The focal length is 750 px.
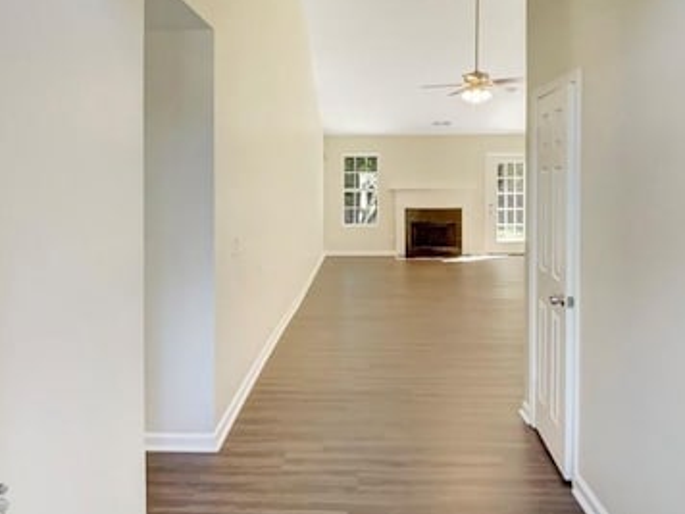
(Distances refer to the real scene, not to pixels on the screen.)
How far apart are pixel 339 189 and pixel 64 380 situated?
42.6ft

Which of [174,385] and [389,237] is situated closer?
[174,385]

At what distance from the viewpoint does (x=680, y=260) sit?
2.30 m

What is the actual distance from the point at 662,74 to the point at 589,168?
2.78ft

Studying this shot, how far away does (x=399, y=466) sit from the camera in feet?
12.5

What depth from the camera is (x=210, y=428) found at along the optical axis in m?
4.03

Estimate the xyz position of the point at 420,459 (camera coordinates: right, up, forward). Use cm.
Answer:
(41, -105, 391)

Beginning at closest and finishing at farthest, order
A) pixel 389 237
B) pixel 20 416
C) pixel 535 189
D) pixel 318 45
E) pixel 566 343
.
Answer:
pixel 20 416, pixel 566 343, pixel 535 189, pixel 318 45, pixel 389 237

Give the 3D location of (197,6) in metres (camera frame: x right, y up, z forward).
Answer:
(-0.68, 1.17, 3.54)

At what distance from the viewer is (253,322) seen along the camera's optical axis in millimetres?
5384

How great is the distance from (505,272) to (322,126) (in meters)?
4.14

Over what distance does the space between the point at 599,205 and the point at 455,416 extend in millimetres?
1952

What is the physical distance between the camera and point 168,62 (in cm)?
388

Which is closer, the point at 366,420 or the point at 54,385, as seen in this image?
the point at 54,385

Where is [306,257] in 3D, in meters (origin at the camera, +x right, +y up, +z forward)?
(-0.47, 0.00, 10.06)

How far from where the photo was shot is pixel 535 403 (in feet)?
14.2

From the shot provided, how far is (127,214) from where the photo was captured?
2529 mm

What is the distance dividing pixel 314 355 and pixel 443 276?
5.49 meters

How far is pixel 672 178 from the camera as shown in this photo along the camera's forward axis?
234 centimetres

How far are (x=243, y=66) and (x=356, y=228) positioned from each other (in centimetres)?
1017

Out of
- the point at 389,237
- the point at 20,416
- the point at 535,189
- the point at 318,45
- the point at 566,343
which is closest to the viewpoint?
the point at 20,416

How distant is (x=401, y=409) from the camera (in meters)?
4.79

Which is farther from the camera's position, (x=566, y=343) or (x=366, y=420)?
(x=366, y=420)
